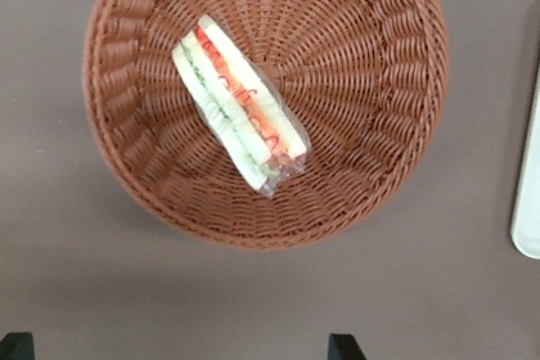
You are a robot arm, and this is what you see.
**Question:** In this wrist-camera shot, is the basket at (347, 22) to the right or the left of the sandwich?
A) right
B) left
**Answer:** A

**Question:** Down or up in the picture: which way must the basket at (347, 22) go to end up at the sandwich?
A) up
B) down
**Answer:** B

